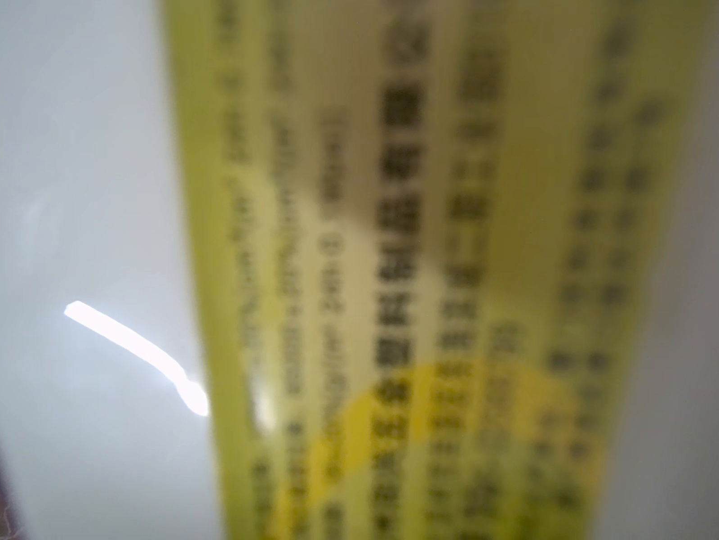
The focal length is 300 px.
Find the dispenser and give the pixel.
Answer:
(60, 186)

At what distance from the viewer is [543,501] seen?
0.147ft

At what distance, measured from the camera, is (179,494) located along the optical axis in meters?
0.048

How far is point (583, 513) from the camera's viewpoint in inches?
1.80

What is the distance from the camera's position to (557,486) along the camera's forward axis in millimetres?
45

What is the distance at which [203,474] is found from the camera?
47 mm

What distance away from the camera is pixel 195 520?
0.157 feet
